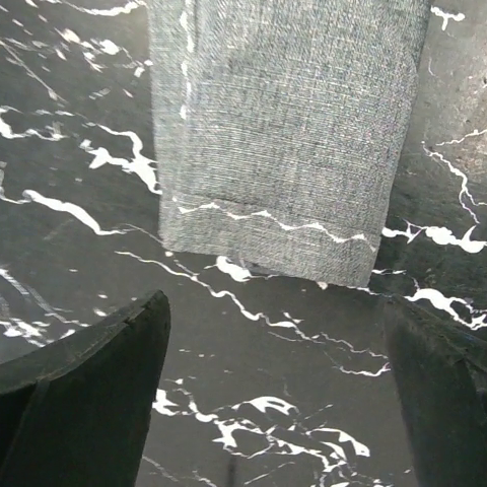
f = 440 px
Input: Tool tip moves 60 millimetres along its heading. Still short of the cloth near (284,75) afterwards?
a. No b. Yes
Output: b
